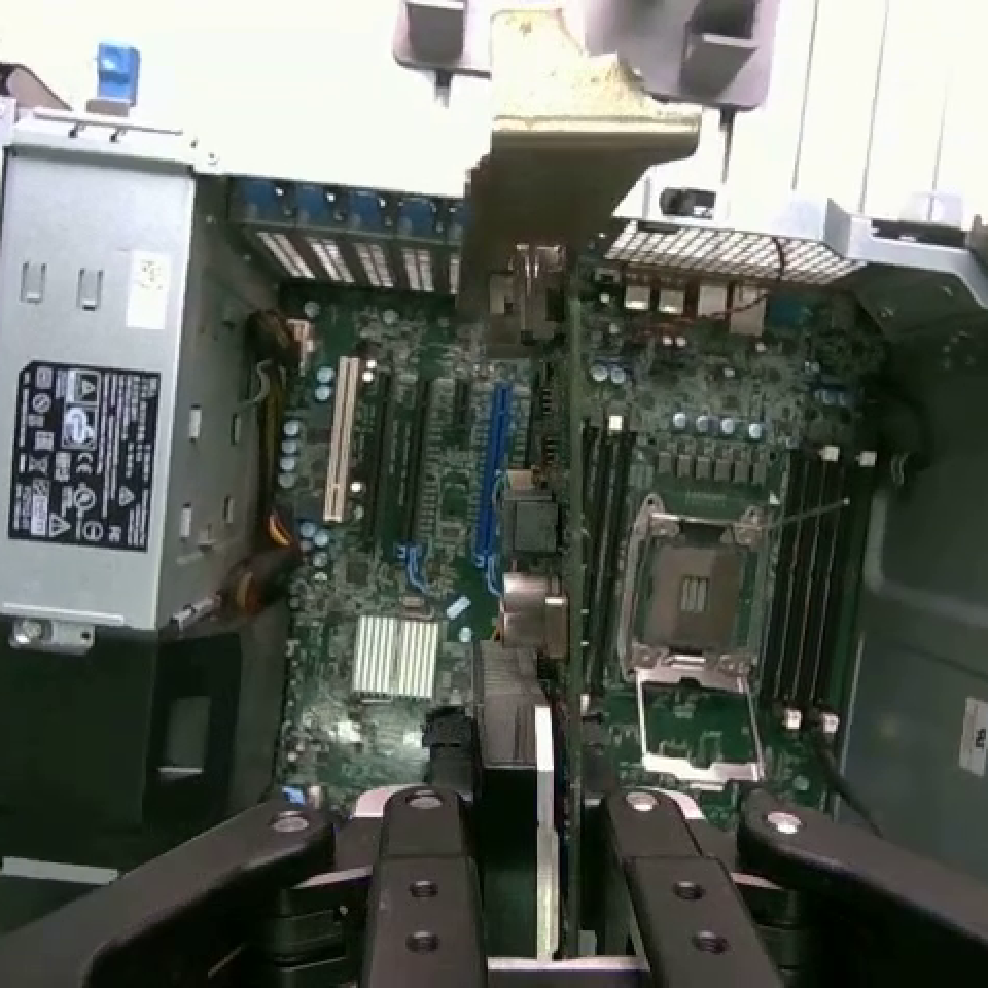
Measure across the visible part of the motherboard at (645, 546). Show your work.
True size: about 31.1 cm
Edge pixels: (280, 529), (854, 556)
Size in the image = sqrt((854 - 280)^2 + (556 - 529)^2) = 575 px
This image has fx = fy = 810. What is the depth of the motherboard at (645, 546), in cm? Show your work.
Depth = focal length * true size / size in the image = 810 * 31.1 / 575 = 43.8 cm
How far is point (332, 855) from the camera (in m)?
0.10
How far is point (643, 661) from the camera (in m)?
0.44
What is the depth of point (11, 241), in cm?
28.3
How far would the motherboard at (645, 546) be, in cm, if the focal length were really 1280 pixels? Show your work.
Depth = focal length * true size / size in the image = 1280 * 31.1 / 575 = 69.2 cm
